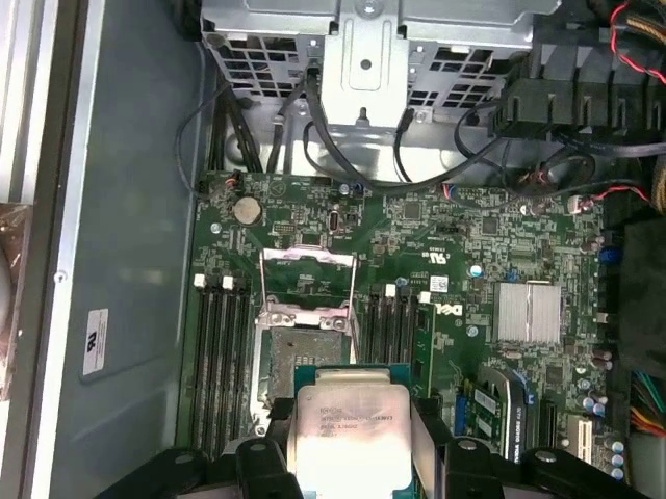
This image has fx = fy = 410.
I'd like the distance from the camera to the cpu cover at [307, 276]. Answer in inches. Just the number.
12.0
Tell me if the point at [582, 81] is beyond 6 inches from the camera. (Y/N)
Y
Of the point at [25, 201] and the point at [125, 347], which has the smaller depth?
point at [125, 347]
Could you tell me how far apart the point at [302, 194] and the cpu cover at [307, 276] really are (inches)? Just the number.
2.4
Is the point at [547, 40] farther from the camera than the point at [302, 194]? (Y/N)
N
What's the distance to the point at [62, 402] from the camera position (inches)? Just the number.
6.9
